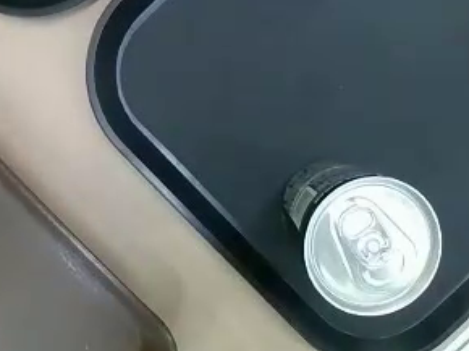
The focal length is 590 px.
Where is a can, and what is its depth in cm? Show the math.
Location: (369, 227)
Edge pixels: (305, 255), (434, 210)
Span in the image = sqrt((434 - 305)^2 + (255 - 210)^2) = 137 px
Actual span ≈ 5.1 cm
Depth = focal length * actual span / span in the image = 590 * 5.1 / 137 = 22.0 cm
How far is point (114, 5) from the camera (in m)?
0.301
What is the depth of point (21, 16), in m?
0.302
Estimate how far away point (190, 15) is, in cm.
30.2
